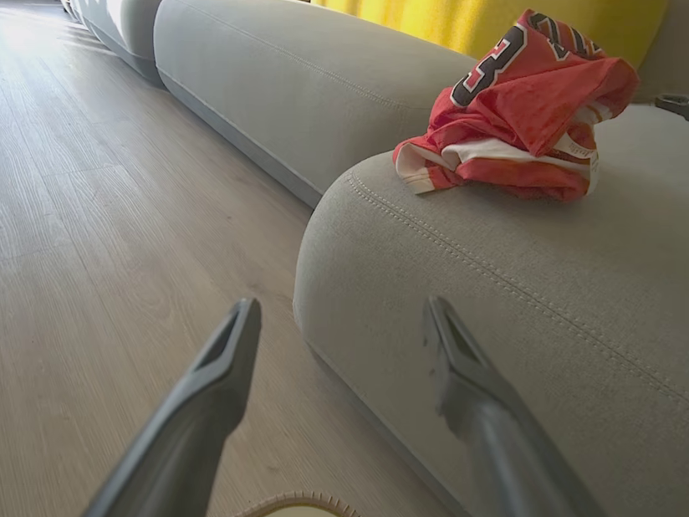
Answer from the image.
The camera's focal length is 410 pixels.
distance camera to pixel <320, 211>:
47.8 cm
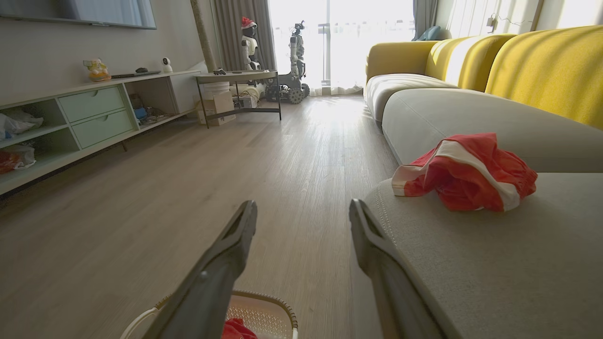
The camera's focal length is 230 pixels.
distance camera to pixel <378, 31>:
353.4 cm
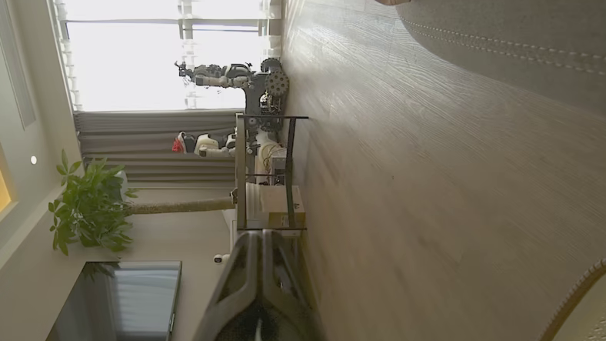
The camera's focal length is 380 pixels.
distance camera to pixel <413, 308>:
112.5 cm
